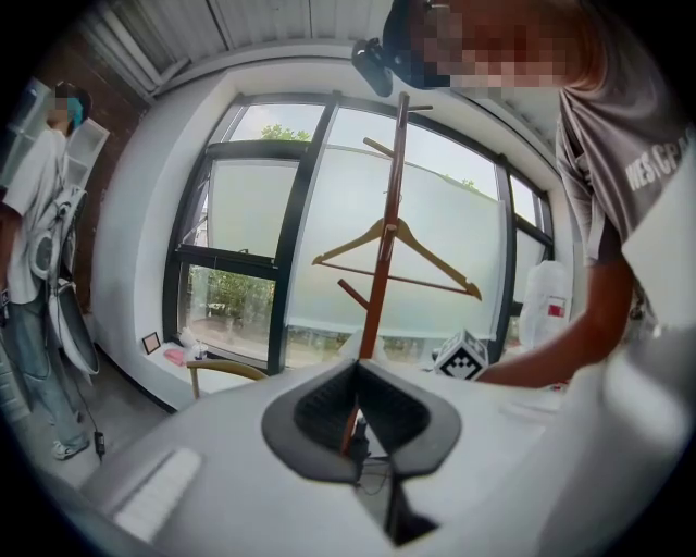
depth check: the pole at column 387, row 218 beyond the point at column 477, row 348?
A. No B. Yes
B.
